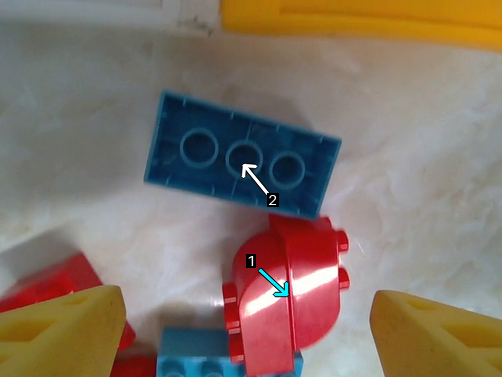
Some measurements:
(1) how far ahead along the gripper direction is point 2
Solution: Around 3.5 centimetres
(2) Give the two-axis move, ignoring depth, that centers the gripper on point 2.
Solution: 0.2 centimetres left, 3.1 centimetres up
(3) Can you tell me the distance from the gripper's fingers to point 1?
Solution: Around 2.3 centimetres
